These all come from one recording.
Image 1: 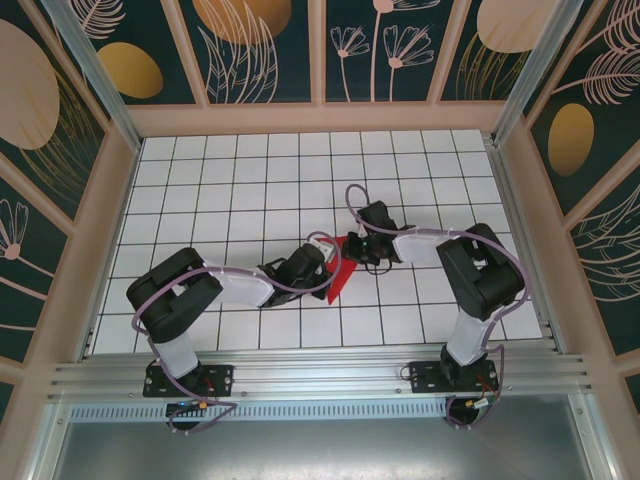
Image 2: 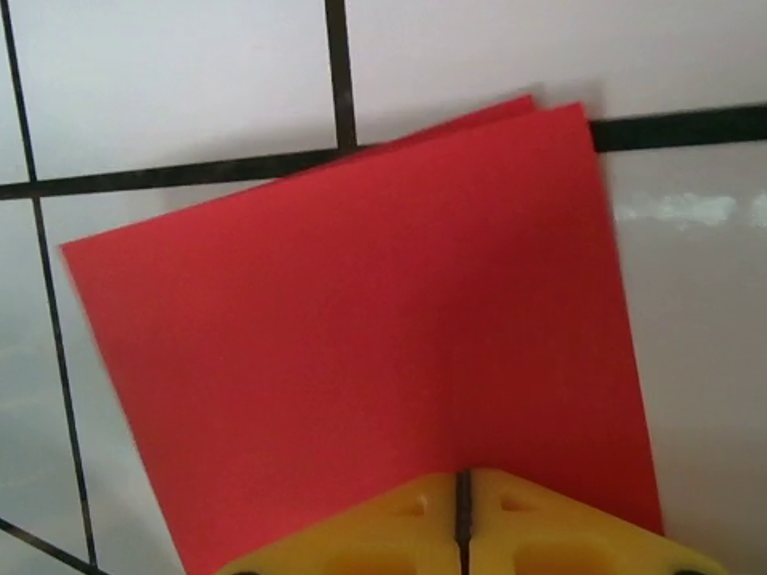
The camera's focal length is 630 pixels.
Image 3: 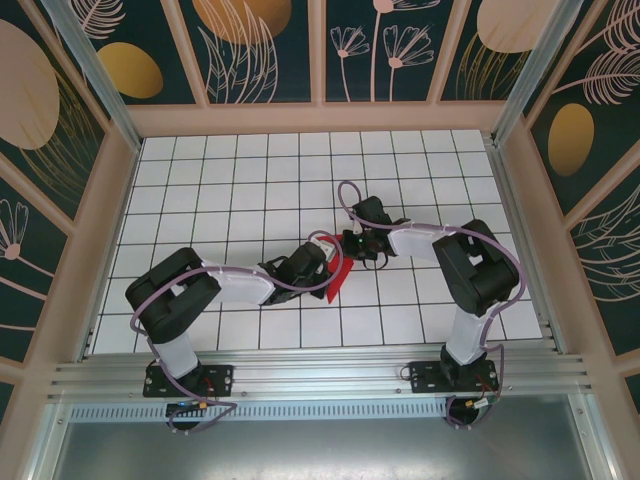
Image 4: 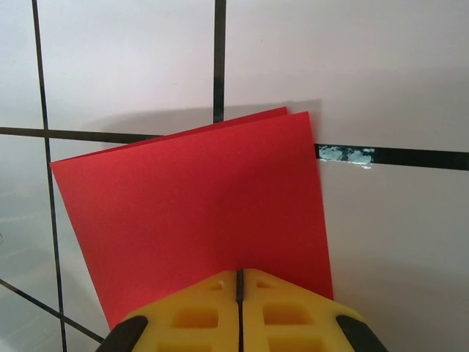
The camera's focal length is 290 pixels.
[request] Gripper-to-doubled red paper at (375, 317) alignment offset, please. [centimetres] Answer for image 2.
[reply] 1.3 centimetres left and 2.7 centimetres up
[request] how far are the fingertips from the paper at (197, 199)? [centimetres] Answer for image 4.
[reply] About 3.1 centimetres
